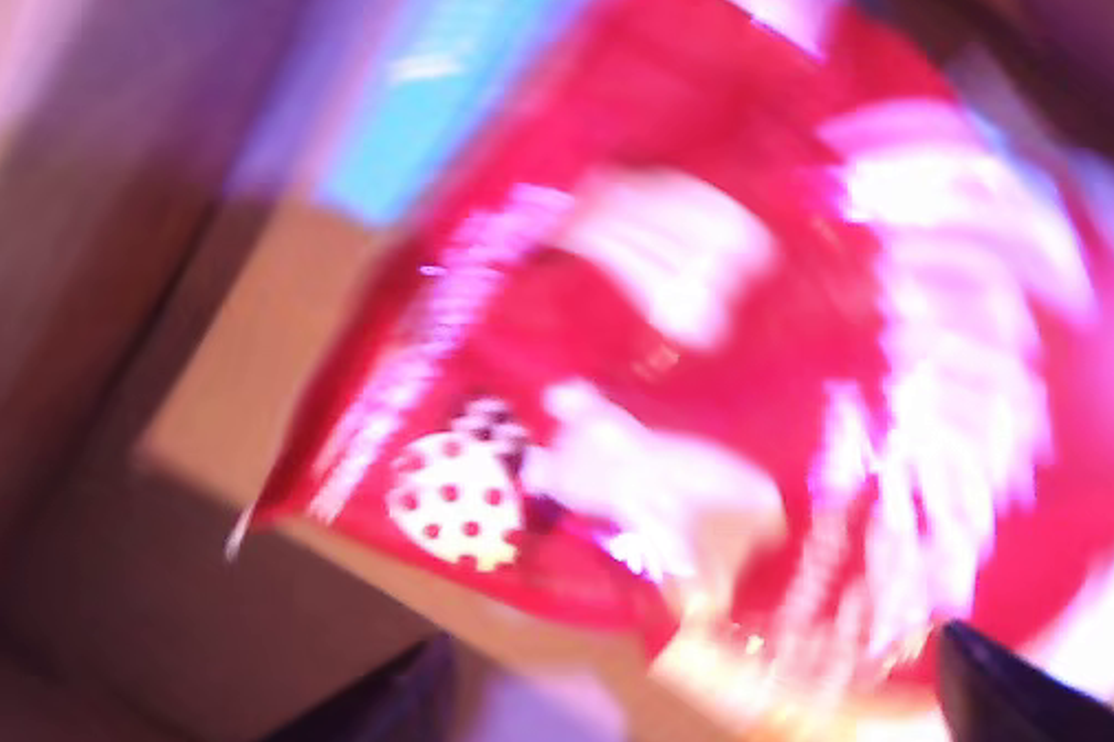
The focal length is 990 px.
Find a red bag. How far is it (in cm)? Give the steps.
Location: (736, 357)
Endpoints: (463, 167), (1021, 640)
Apparent size = √((1021 − 463)² + (640 − 167)²) = 732 px
Real size ≈ 11.3 cm
Distance from the camera = focal length × real size ÷ apparent size = 990 × 11.3 ÷ 732 = 15.3 cm
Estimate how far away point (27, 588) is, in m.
0.184
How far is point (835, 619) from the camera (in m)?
0.153
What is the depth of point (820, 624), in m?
0.153
